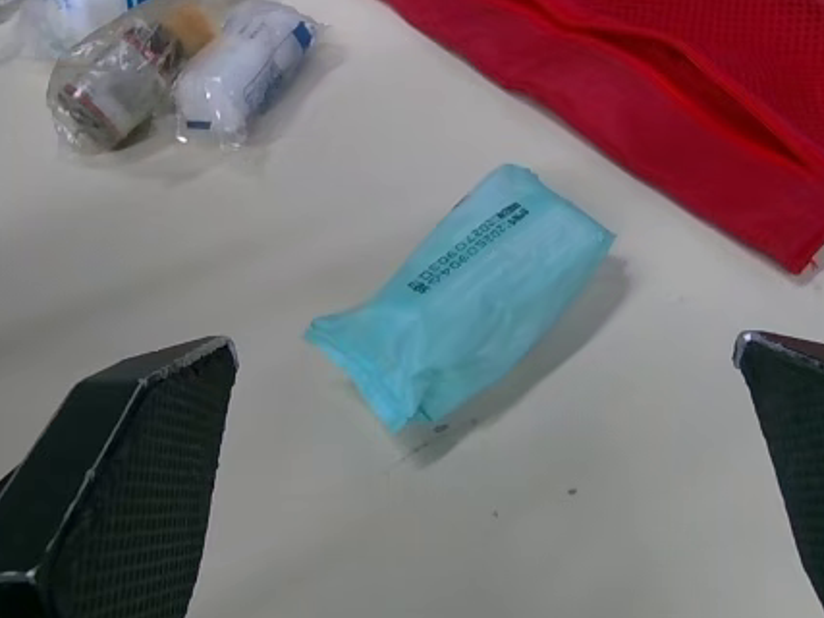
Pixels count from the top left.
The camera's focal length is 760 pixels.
Operator: Where would you grab the red fabric near (763, 93), its left or right side, to pull it in toward the middle of the image?
Robot: Left.
Operator: Measuring x from the photo's centre, increasing to the right, is the red fabric near (763, 93)'s horizontal error positive or negative?
Robot: Positive.
